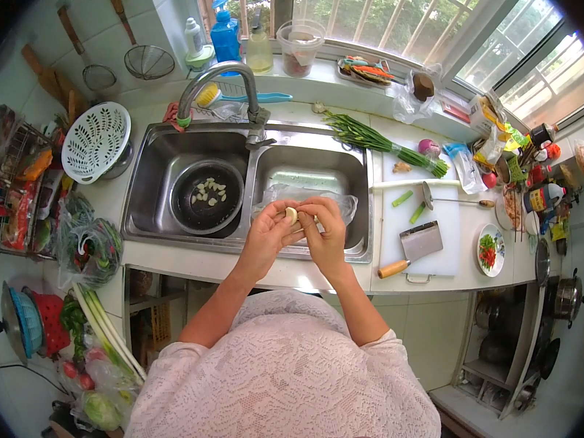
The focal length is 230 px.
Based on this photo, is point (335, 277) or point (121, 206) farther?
point (121, 206)

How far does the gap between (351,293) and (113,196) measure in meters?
0.778

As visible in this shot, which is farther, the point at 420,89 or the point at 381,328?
the point at 420,89

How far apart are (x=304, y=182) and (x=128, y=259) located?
665 millimetres

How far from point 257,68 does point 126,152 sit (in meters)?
0.513

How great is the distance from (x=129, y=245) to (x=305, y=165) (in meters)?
0.656

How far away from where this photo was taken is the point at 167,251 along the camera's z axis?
57.4cm

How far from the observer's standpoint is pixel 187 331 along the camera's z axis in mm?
321

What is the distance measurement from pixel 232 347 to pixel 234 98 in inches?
23.11

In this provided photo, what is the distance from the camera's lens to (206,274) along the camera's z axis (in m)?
0.566

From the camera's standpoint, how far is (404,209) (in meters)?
0.615

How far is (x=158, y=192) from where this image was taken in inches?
29.63

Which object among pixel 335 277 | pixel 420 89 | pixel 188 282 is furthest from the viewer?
pixel 188 282

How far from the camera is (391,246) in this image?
592 mm

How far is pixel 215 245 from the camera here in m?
0.587

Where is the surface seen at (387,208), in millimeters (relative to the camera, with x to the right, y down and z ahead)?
(281, -33, 621)

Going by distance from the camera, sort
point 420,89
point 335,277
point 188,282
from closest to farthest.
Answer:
1. point 335,277
2. point 420,89
3. point 188,282

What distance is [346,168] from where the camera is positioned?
0.748 m

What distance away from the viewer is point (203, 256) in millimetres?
578

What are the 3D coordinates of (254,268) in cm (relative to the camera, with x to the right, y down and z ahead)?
(-5.4, 7.2, 31.9)

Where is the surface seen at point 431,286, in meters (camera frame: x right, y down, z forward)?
(0.440, 0.207, 0.586)

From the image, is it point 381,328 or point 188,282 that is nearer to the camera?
point 381,328

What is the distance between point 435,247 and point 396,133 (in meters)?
0.406
